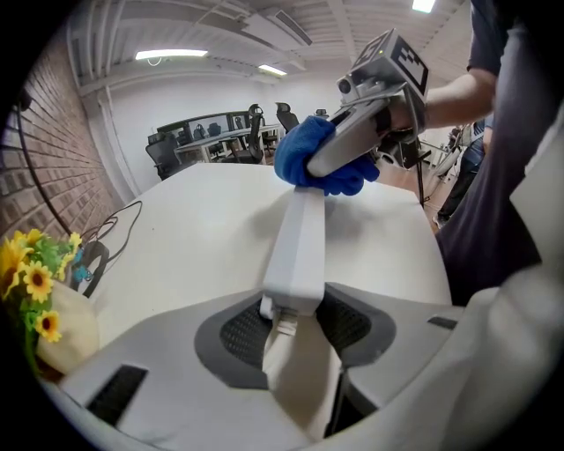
Q: depth of the power strip at x=300, y=235
A: 4.1 inches
Q: Please tell me the depth of the point at x=246, y=146 as seen from the camera.
A: 84.1 inches
Q: Compared to the point at x=239, y=296, how much farther from the lens is the point at x=249, y=159?
A: 64.6 inches
Q: For this image, determine the depth of the point at x=216, y=128.
A: 119.4 inches
Q: How far would I have to move to get from the point at x=249, y=159 to the power strip at x=300, y=235 in a straight line?
A: 76.1 inches
Q: What's the camera's distance to the point at x=219, y=230?
A: 6.9 inches
Q: Please verify whether the lens is less than 3 inches from the point at x=375, y=269. Answer yes or no.
A: No
Q: 2 inches: is the point at x=241, y=290 farther than that from the camera? Answer yes or no.
A: Yes
